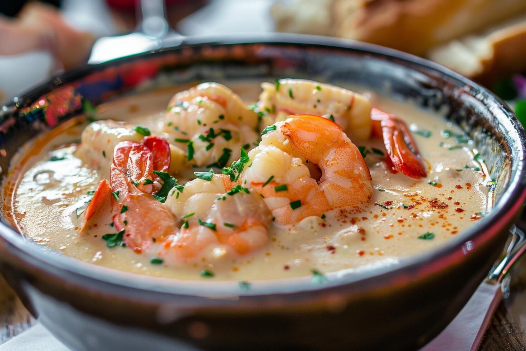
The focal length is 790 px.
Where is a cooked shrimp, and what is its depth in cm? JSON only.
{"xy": [161, 223], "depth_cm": 22.6}
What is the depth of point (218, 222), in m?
0.222
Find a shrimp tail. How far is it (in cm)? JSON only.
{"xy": [398, 143], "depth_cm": 26.7}
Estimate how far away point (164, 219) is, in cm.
22.7
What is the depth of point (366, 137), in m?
0.278
